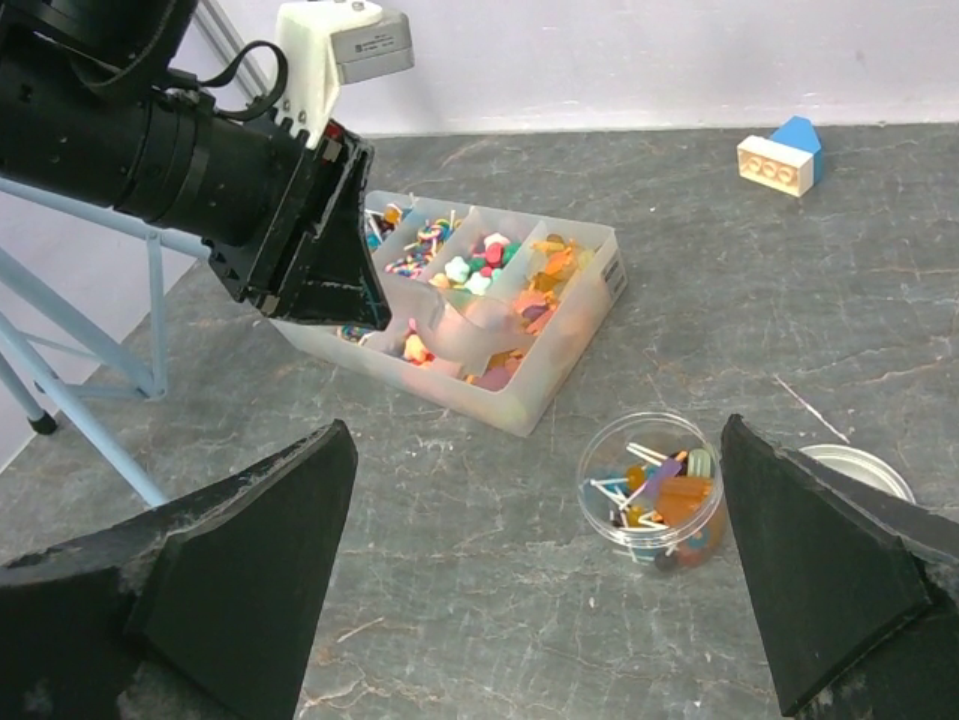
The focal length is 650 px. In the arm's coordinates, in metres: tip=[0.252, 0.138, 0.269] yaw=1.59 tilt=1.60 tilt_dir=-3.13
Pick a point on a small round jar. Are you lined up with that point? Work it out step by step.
Small round jar: pixel (645, 441)
Going straight down, the gripper lands at: (688, 705)
Error right in the image ≈ -0.007 m
Error up in the image ≈ 0.164 m
Image right, in the arm's axes = (cos(yaw), sin(yaw)) = (cos(1.59), sin(1.59)) = (-0.019, 1.000)
Image up, in the arm's axes = (-sin(yaw), cos(yaw)) = (-1.000, -0.019)
Move = error right × image right + error up × image up = -0.007 × (-0.019, 1.000) + 0.164 × (-1.000, -0.019) = (-0.164, -0.010) m
New position = tip + move = (0.252, 0.138) + (-0.164, -0.010) = (0.088, 0.128) m
Length of the move = √((-0.164)² + (-0.010)²) = 0.164 m
Lined up (within 0.02 m)? 0.164 ≥ 0.02, so no
